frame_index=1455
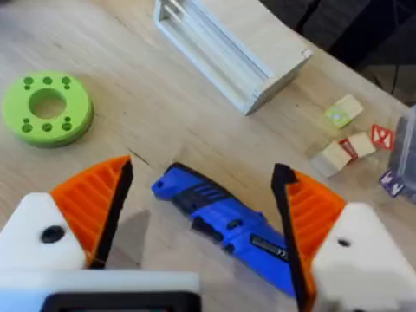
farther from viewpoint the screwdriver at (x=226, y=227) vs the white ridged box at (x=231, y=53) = white ridged box
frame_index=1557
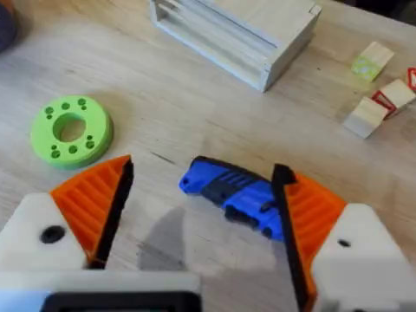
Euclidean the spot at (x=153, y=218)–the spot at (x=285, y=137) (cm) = 17.7
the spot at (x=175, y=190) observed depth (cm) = 34.9
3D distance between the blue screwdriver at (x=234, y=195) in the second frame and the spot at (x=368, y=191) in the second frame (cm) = 15.4
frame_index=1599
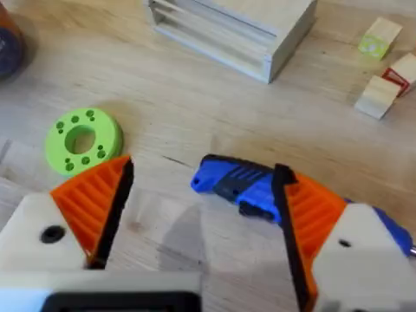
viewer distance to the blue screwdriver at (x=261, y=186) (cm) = 30.6
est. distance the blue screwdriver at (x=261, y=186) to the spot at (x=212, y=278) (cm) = 10.3
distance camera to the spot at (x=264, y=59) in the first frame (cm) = 38.8
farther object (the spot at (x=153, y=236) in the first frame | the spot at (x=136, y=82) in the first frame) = spot at (x=136, y=82) in the first frame
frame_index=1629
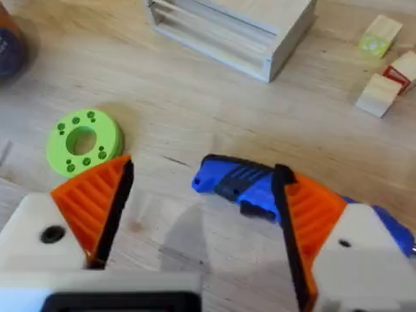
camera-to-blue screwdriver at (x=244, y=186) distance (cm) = 31.0
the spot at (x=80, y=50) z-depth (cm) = 43.8
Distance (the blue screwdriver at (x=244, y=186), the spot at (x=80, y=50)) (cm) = 30.7
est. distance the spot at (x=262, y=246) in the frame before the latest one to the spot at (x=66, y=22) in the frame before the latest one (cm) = 41.4
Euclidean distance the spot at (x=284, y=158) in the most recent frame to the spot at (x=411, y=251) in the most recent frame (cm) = 14.1
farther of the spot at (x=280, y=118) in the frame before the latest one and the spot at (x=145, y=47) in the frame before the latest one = spot at (x=145, y=47) in the frame before the latest one
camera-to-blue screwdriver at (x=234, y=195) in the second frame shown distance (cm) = 31.2
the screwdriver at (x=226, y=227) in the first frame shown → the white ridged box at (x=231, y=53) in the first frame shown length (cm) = 22.0
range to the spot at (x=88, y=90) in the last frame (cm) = 41.2
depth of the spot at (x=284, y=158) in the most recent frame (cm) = 35.3
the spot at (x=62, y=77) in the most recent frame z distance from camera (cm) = 42.4
